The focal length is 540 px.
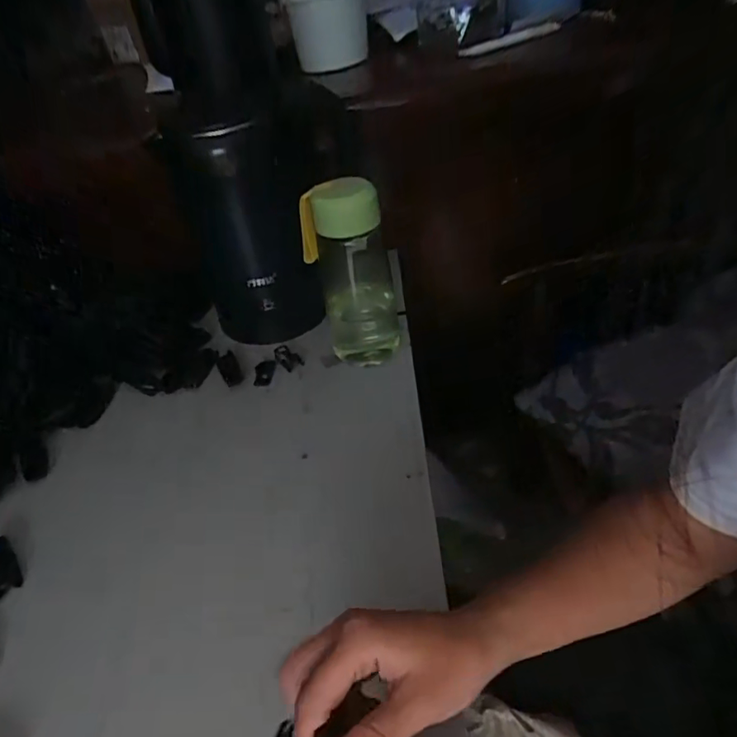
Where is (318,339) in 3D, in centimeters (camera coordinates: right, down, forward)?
(-6.3, -3.2, 66.3)

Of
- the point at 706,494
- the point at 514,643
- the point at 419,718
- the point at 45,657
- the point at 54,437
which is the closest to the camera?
the point at 419,718

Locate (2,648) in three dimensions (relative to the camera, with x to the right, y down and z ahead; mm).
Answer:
(-291, 222, 397)

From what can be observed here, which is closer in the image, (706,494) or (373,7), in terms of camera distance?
(706,494)

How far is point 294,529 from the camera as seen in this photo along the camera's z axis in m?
0.448

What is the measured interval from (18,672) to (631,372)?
747 millimetres

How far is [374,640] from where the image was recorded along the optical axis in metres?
0.259

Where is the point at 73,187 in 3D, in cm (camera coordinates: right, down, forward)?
(-29.9, -17.8, 55.2)

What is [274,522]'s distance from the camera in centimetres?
45.1

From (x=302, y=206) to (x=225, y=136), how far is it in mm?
112

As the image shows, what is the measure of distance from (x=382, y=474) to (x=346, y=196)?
0.832ft

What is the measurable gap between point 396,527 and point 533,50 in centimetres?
66.2

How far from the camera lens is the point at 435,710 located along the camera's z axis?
0.812 ft

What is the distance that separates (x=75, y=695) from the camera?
0.358 meters

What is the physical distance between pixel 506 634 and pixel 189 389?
47.4 cm

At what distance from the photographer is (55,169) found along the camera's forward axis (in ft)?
1.733

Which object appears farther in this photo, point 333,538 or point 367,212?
point 367,212

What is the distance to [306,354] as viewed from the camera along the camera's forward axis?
0.639 meters

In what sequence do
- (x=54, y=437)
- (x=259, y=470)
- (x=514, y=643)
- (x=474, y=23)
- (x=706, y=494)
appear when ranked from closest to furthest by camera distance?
(x=514, y=643) → (x=706, y=494) → (x=259, y=470) → (x=54, y=437) → (x=474, y=23)

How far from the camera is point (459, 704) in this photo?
0.833ft

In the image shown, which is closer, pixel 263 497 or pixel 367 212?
pixel 263 497

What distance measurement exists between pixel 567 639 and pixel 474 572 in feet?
1.870

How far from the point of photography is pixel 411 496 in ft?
1.533
